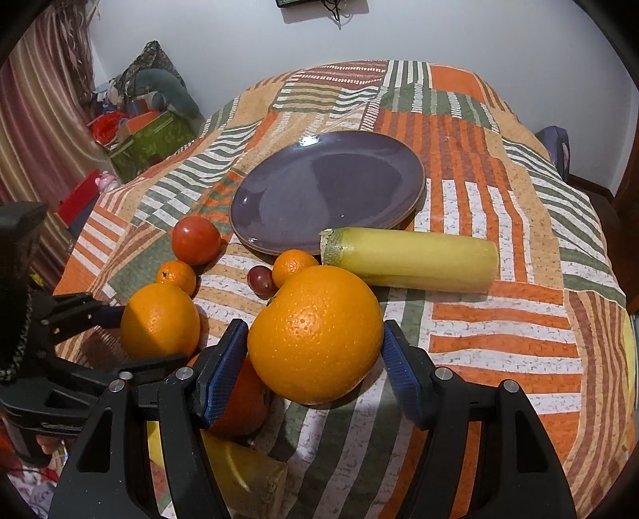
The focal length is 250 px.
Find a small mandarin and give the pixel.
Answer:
(294,266)

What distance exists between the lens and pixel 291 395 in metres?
0.090

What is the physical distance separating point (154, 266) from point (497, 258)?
31.3cm

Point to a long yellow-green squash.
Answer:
[415,259]

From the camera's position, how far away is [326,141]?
27.6cm

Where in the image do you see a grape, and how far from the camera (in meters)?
[260,281], 0.168 meters

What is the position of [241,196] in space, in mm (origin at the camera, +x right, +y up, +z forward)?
(-77, 74, 253)

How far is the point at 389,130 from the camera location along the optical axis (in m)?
0.302

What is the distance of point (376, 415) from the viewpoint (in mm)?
101

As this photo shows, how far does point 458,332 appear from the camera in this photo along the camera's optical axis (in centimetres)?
12.3

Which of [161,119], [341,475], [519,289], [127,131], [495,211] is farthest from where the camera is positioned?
[161,119]

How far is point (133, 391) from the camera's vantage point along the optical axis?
0.199 ft

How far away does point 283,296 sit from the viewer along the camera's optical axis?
4.00 inches

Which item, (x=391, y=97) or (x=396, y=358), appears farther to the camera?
(x=391, y=97)

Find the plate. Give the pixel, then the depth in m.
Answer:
(327,195), 0.231 m

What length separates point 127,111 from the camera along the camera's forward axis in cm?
99.6

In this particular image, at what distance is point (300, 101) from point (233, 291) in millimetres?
391

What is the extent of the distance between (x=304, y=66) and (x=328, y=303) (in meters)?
1.363

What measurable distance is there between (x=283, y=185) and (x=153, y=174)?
299 millimetres

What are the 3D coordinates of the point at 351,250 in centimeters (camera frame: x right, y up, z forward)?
(2.1, 0.8, 13.3)

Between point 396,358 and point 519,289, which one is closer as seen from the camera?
point 396,358
